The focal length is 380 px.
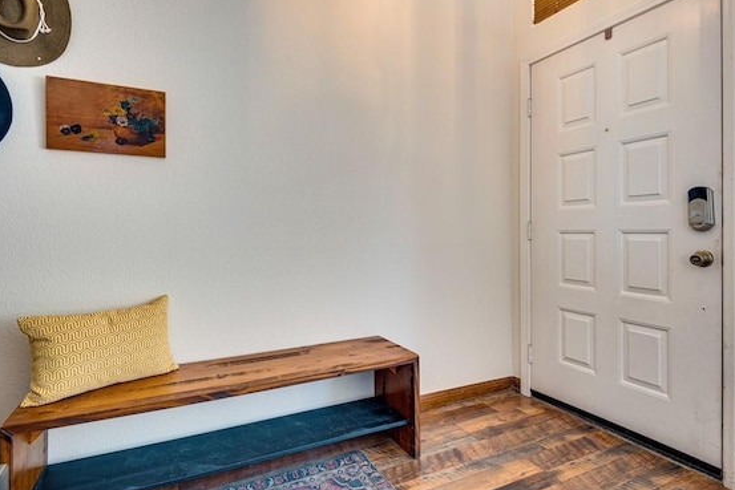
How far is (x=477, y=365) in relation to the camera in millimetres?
2415

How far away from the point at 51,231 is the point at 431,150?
1.87m

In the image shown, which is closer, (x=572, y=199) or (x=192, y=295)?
(x=192, y=295)

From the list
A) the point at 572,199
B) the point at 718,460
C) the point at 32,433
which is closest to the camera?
the point at 32,433

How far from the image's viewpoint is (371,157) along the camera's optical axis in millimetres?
2068

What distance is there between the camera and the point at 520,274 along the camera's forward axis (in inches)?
97.1

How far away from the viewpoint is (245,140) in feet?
5.87

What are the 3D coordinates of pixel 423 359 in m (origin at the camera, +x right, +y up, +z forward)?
(0.33, -0.67, 2.24)

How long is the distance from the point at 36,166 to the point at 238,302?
96cm

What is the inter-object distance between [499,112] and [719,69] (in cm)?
106

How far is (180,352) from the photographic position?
167 centimetres

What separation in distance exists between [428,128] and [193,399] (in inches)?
71.1

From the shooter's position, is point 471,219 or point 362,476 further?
point 471,219

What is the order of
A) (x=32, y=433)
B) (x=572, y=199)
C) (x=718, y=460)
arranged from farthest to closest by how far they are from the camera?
(x=572, y=199) → (x=718, y=460) → (x=32, y=433)

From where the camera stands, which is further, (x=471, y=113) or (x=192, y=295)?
(x=471, y=113)

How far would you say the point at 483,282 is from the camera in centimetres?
242

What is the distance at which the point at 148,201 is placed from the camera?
63.9 inches

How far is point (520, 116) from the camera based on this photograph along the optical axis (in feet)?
7.98

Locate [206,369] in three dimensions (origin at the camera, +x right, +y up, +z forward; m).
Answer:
(-0.69, -0.53, 1.60)

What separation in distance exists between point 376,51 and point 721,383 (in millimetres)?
2192

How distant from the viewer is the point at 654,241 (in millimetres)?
1794

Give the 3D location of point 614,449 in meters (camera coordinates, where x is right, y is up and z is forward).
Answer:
(1.16, -0.97, 1.82)

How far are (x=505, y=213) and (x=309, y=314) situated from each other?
143 cm
